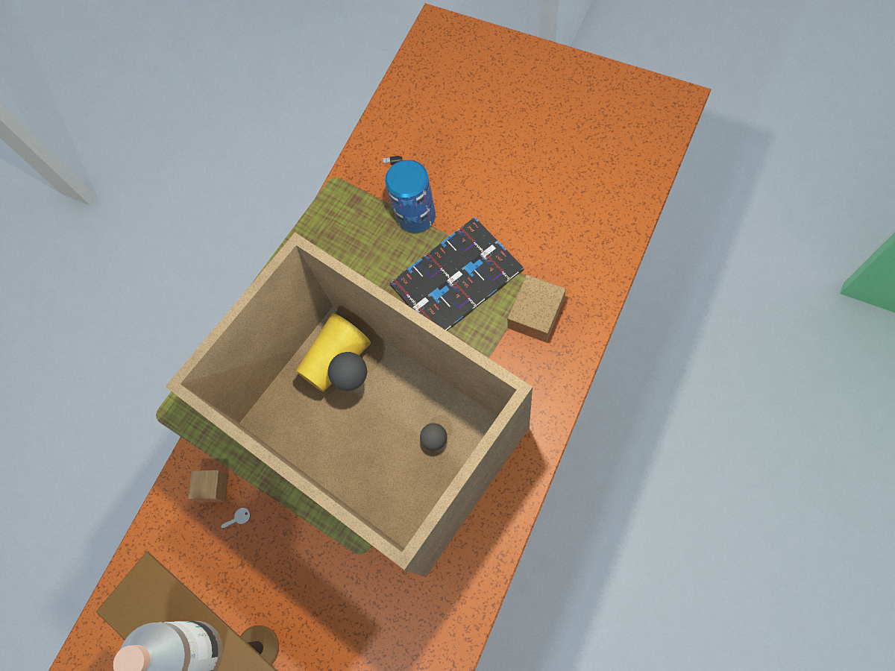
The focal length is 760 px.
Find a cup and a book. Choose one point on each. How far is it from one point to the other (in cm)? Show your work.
Cup: at (329, 347), depth ≈ 111.1 cm
Book: at (457, 275), depth ≈ 120.1 cm
Offset in the image plane ≈ 22.1 cm
Depth offset = 120.1 - 111.1 = 9.0 cm
Straight-line distance = sqrt(offset in the image plane^2 + depth offset^2) = sqrt(22.1^2 + 9.0^2) = 23.9 cm
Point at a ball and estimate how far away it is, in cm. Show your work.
Pixel: (347, 371)
Opposite edges: (328, 371), (366, 371)
Span in the image = 366 - 328 = 38 px
Real span ≈ 5.4 cm
Depth = focal length * real span / span in the image = 760 * 5.4 / 38 = 108.0 cm
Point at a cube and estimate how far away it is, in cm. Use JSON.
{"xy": [208, 486], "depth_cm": 108.9}
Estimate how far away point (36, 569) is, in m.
2.00
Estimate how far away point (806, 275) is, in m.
2.10
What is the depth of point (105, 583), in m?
1.09
